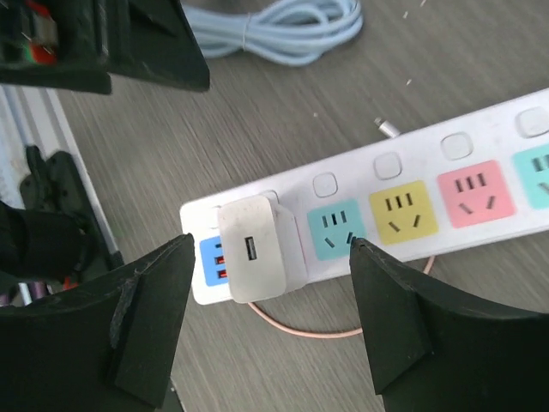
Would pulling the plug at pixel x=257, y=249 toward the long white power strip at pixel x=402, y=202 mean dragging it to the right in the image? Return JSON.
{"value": "yes"}
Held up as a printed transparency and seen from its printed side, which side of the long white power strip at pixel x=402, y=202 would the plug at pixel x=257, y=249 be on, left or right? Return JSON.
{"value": "left"}
